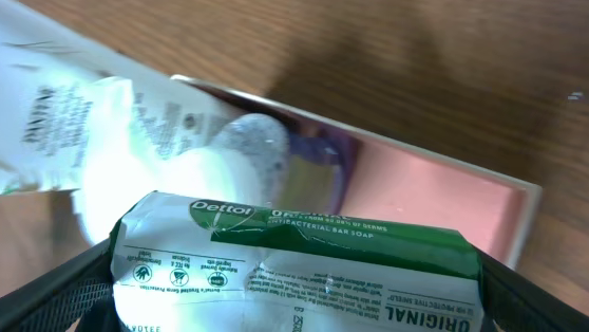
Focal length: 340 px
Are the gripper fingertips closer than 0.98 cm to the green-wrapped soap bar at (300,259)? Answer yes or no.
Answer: no
